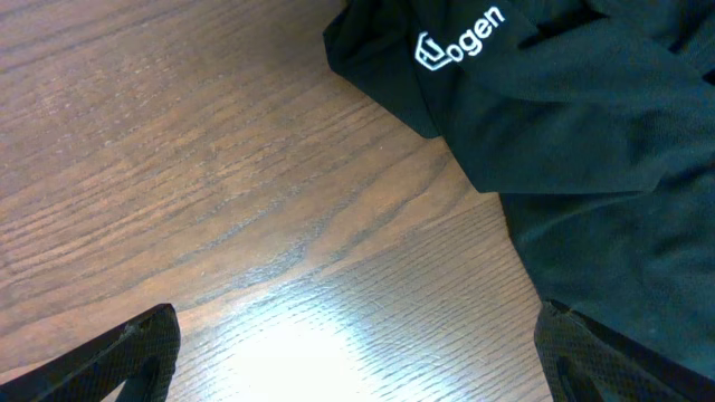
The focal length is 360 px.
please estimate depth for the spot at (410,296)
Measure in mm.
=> About 244 millimeters
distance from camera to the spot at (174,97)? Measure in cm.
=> About 23 centimeters
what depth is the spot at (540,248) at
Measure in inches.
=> About 9 inches
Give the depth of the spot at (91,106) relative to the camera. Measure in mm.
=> About 222 millimeters
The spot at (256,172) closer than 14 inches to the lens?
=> Yes
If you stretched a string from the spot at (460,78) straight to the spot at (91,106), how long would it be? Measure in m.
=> About 0.22 meters
